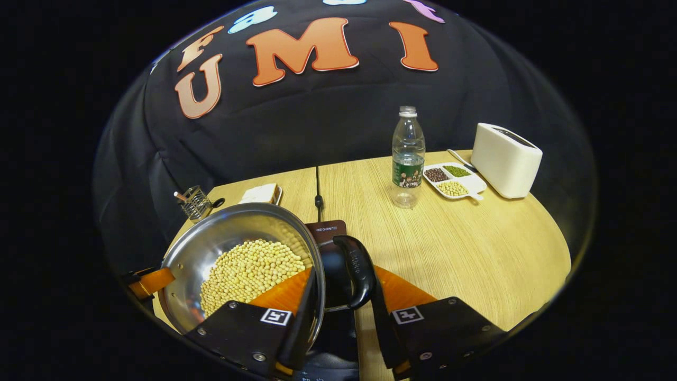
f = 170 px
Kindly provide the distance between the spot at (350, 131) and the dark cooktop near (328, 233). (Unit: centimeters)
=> 43.7 cm
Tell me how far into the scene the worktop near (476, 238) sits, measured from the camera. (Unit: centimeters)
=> 22.9 cm
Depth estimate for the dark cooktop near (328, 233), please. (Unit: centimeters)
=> 25.9 cm
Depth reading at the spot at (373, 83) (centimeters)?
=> 44.1 cm
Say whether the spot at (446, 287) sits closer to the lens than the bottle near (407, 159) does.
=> yes
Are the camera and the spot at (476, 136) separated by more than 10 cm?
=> yes
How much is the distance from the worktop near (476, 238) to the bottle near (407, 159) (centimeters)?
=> 21.8 cm
